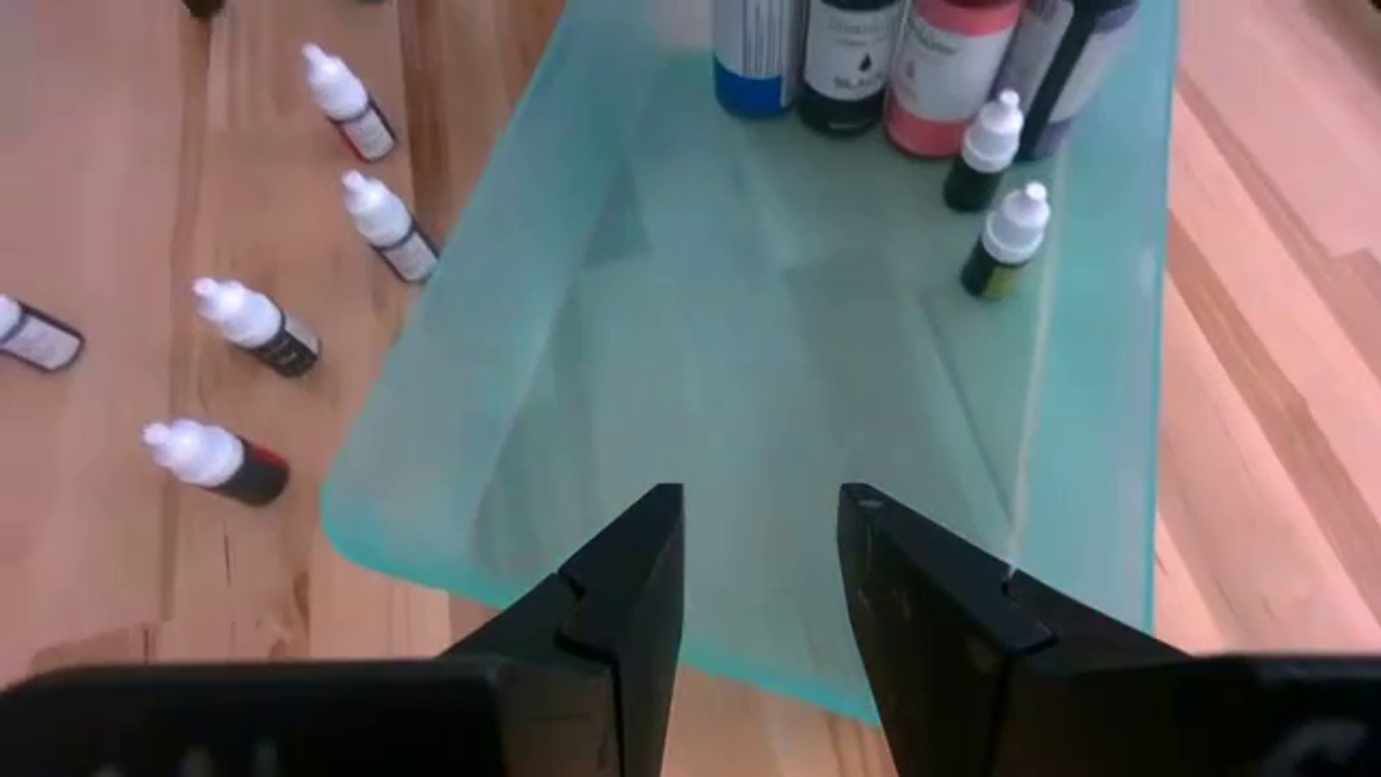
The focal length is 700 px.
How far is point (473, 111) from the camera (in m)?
0.300
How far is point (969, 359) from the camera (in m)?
0.244
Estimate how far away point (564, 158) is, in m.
0.288
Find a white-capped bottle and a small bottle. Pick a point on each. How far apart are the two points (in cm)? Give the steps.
White-capped bottle: at (385, 223), depth ≈ 23.9 cm
Small bottle: at (238, 309), depth ≈ 22.2 cm
Offset across the image ≈ 5.0 cm
Depth offset = 23.9 − 22.2 = 1.7 cm
Straight-line distance = √(offset across the image² + depth offset²) = √(5.0² + 1.7²) = 5.3 cm
